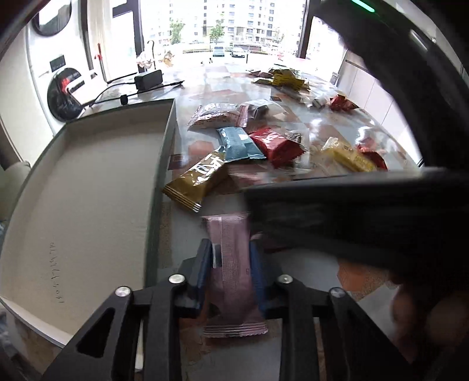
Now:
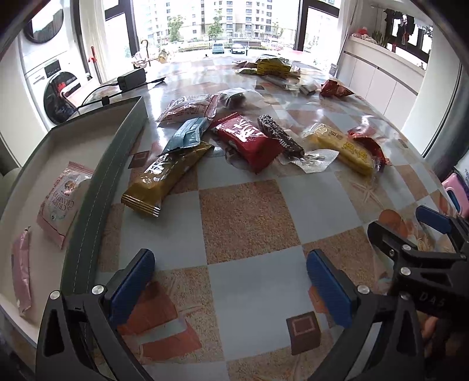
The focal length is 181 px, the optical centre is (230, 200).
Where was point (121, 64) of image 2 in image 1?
[124, 64]
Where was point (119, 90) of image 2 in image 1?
[136, 90]
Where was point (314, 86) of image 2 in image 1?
[324, 99]
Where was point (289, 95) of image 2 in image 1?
[303, 108]
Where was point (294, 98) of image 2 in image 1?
[307, 111]
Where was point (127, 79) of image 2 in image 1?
[145, 80]
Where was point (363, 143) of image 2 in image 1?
[370, 156]
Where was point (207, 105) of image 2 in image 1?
[238, 115]
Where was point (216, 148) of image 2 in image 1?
hidden
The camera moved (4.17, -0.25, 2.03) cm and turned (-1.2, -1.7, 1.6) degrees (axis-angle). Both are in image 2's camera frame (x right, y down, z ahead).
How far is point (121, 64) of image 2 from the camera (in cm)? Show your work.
Match in image 1: (124, 64)
Lens distortion: too large to triangulate
Estimated depth ≈ 119.5 cm
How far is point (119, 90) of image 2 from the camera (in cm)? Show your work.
Match in image 1: (136, 90)
Lens distortion: too large to triangulate
Estimated depth ≈ 33.3 cm
